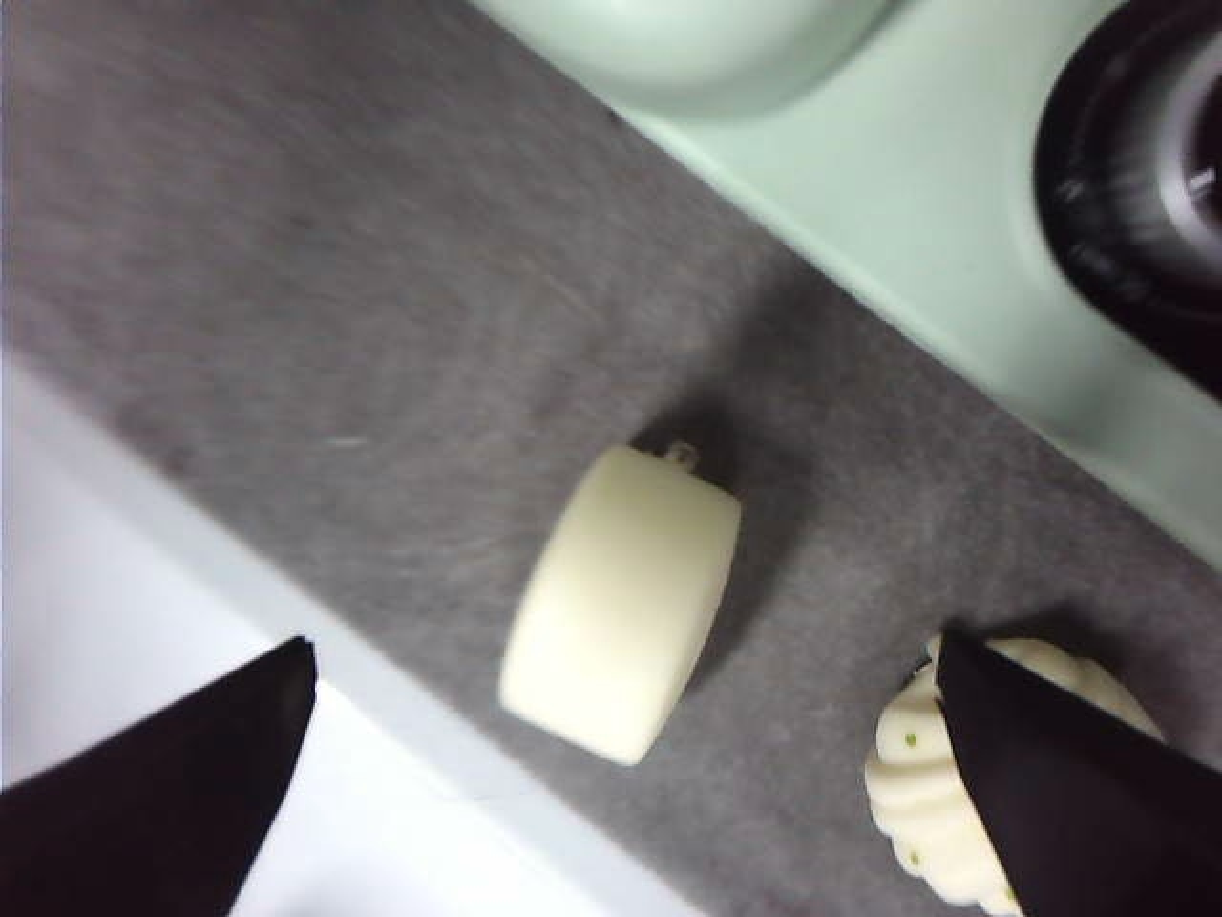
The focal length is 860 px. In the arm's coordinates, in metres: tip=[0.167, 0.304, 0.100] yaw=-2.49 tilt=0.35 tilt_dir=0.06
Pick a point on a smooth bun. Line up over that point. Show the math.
Smooth bun: pixel (625, 600)
Spot straight below the gripper: (692, 576)
Error right in the picture: about -0.012 m
Error up in the picture: about -0.005 m
Picture right, in the arm's axes = (cos(yaw), sin(yaw)) = (cos(-2.49), sin(-2.49)) = (-0.795, -0.606)
Picture up, in the arm's axes = (-sin(yaw), cos(yaw)) = (0.606, -0.795)
Move = error right * picture right + error up * picture up = -0.012 * (-0.795, -0.606) + (-0.005) * (0.606, -0.795) = (0.007, 0.011) m
New position = tip + move = (0.167, 0.304) + (0.007, 0.011) = (0.174, 0.315) m
Distance to move = sqrt(0.007^2 + 0.011^2) = 0.013 m
Lined up already (within 0.02 m)? 0.013 < 0.02, so yes
